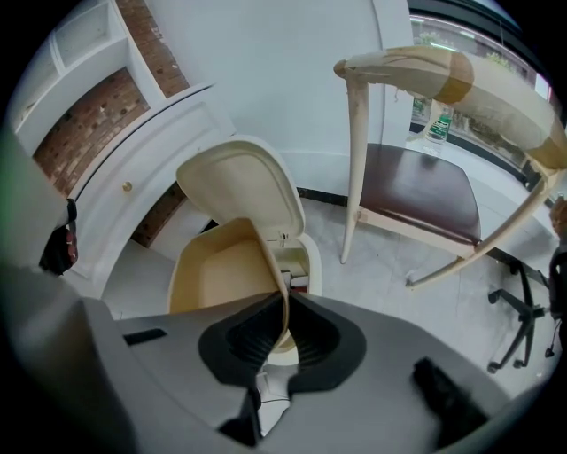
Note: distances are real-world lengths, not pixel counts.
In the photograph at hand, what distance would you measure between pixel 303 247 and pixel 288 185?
6.41 inches

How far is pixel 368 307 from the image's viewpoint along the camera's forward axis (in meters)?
0.45

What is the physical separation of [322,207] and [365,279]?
1.606ft

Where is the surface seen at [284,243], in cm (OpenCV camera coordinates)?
(0.2, 4.0, 30.7)

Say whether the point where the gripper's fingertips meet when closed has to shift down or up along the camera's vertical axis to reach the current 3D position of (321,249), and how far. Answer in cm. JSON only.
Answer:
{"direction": "down", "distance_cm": 7.0}

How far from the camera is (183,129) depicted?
0.728 ft

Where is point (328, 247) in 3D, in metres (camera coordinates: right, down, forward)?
(0.230, 0.114, 0.672)

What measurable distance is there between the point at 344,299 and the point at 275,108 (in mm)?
919

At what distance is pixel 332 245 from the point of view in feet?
2.20

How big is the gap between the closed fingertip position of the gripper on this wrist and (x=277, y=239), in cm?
20.8

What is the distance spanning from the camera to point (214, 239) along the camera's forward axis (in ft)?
0.60

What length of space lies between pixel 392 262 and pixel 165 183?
2.846 feet

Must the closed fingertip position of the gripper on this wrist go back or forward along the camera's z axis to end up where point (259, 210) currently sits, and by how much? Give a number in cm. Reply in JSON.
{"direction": "forward", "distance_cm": 13.2}

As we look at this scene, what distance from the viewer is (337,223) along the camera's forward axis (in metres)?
0.74

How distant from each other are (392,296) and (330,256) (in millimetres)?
340

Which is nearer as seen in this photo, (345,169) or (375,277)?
(375,277)

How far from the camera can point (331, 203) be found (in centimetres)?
83.1

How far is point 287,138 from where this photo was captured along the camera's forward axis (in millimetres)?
627

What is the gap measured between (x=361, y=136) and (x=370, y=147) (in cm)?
36.4

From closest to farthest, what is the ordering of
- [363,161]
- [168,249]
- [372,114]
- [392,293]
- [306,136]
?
1. [363,161]
2. [372,114]
3. [392,293]
4. [306,136]
5. [168,249]

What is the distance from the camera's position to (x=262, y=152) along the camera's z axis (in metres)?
0.13

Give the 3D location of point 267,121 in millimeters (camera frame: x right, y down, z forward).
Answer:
(-83, -542, 592)

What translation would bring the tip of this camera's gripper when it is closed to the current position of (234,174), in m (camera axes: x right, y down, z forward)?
(-0.059, -0.122, 0.059)

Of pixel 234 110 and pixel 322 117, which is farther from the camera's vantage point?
pixel 234 110

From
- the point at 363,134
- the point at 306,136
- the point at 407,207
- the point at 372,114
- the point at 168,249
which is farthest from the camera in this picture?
the point at 168,249

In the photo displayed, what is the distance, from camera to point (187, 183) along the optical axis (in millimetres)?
176

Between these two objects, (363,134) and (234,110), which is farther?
(234,110)
